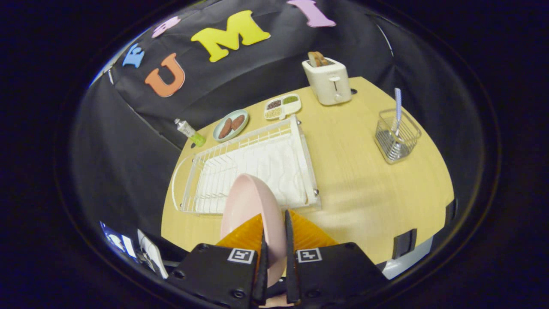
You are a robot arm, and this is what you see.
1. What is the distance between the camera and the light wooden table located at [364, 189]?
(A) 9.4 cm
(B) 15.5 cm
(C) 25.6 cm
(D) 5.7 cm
C
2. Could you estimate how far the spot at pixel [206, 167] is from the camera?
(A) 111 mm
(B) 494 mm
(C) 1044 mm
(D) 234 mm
B
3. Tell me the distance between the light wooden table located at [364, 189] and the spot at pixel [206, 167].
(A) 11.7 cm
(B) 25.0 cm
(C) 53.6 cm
C
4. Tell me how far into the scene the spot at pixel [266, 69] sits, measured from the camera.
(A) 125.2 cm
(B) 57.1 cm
B
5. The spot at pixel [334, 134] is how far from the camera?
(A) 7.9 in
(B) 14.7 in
B
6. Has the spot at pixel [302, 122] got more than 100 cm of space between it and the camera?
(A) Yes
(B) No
B
